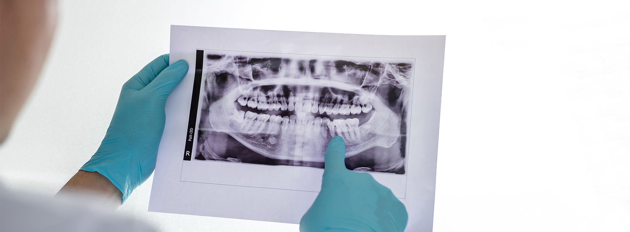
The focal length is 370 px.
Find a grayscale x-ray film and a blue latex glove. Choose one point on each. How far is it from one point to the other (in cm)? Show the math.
Grayscale x-ray film: at (303, 109), depth ≈ 40.0 cm
Blue latex glove: at (137, 126), depth ≈ 40.5 cm
Difference in the image plane ≈ 18.5 cm
Depth difference = 40.5 - 40.0 = 0.5 cm
Total distance = √(difference in the image plane² + depth difference²) = √(18.5² + 0.5²) = 18.5 cm
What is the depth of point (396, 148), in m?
0.391
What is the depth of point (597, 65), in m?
0.390
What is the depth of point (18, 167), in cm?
43.4
